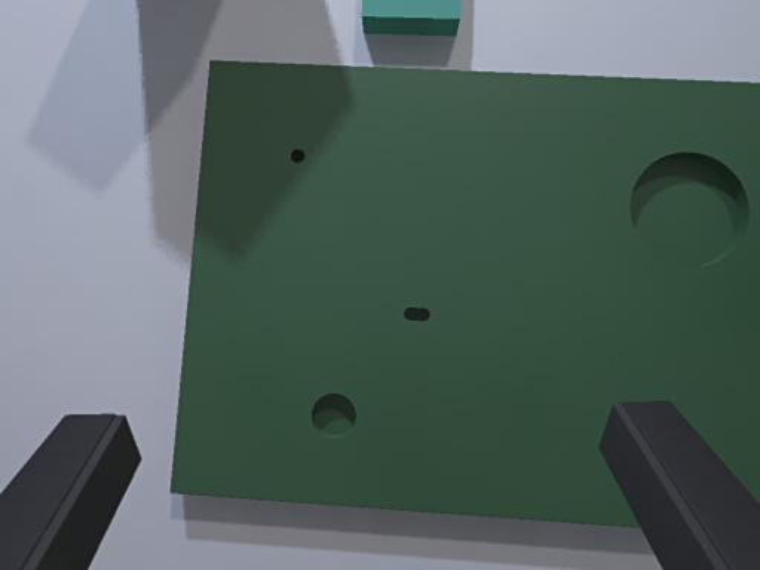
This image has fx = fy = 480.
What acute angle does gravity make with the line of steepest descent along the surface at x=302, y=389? ~90°
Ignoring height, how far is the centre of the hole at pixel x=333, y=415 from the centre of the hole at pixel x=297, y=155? ~81 mm
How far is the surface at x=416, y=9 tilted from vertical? ~89°
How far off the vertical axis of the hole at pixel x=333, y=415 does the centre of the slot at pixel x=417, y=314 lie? ~39 mm
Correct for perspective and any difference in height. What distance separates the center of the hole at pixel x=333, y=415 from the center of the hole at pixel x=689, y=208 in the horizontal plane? ~125 mm
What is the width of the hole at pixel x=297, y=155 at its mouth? ~5 mm
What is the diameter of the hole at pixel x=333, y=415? ~13 mm
